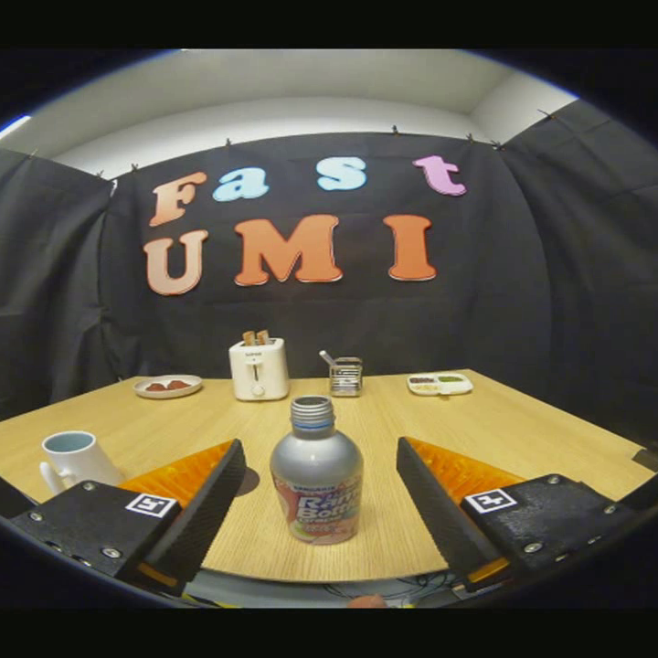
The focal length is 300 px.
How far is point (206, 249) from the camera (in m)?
0.977
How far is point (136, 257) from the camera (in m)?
1.009
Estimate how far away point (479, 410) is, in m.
0.501
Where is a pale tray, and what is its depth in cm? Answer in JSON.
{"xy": [440, 384], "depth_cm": 68.4}
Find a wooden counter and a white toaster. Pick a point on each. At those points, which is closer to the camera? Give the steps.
Wooden counter: pixel (522, 429), depth: about 37.2 cm
White toaster: pixel (259, 369), depth: about 70.2 cm
Comparison: 37.2 < 70.2
Closer to the camera: wooden counter
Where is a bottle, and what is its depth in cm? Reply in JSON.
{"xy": [316, 471], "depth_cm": 18.1}
